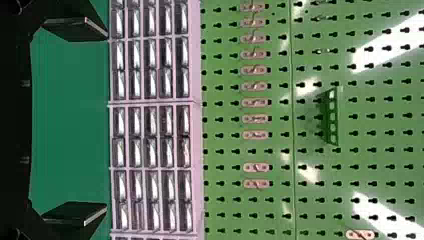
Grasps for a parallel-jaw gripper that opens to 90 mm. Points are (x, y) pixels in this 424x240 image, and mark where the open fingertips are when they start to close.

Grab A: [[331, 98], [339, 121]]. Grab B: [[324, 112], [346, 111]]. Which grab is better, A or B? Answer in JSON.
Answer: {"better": "B", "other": "too_narrow"}

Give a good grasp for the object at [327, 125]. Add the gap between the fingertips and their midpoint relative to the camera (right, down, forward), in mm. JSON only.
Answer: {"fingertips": [[323, 109], [347, 109]], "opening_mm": 63, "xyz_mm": [339, -34, 595]}

